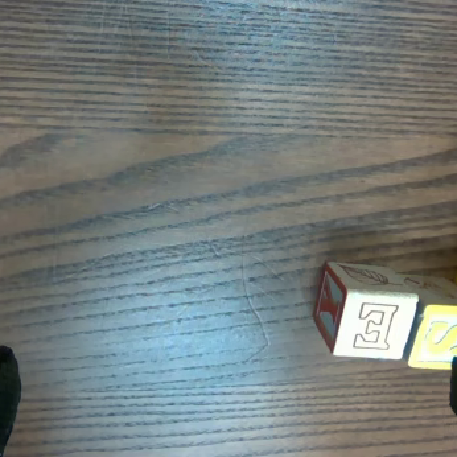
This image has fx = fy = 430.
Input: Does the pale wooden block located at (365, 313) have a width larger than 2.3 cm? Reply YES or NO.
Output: YES
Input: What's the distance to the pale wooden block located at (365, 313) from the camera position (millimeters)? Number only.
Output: 169
